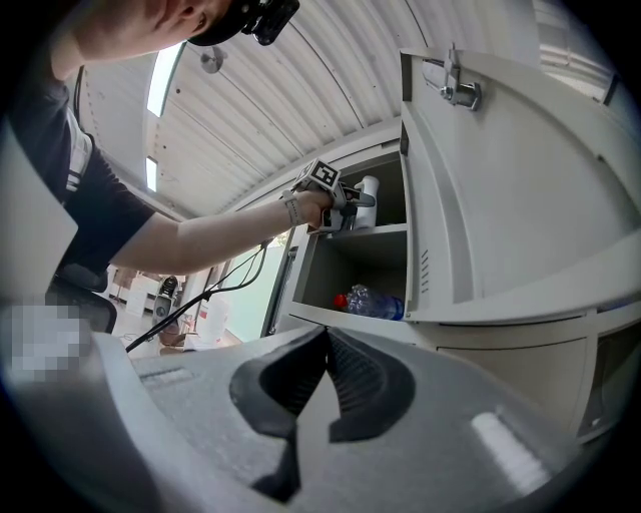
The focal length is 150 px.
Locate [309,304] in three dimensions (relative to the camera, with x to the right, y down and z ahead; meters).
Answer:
(-0.034, 0.133, 0.388)

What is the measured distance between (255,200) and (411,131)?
2345mm

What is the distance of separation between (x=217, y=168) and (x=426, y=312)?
2.758 metres

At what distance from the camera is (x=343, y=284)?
22.00 inches

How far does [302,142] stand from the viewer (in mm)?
1398

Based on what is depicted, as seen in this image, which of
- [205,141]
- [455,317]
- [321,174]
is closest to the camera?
[455,317]

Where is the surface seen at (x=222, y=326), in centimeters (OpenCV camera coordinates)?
(-86.6, 62.8, 110.1)

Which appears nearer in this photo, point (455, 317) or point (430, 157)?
point (455, 317)

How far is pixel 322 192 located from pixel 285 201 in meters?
0.083

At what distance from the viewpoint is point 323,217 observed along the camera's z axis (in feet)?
1.080

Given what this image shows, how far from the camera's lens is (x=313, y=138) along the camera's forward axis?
4.387 ft

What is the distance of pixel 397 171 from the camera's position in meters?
0.407

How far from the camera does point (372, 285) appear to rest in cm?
63.2

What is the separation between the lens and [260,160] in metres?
1.687

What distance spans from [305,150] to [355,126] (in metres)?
0.591

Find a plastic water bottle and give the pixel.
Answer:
(377, 302)

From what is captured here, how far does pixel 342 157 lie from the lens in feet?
4.210

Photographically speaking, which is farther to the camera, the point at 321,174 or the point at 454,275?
the point at 321,174
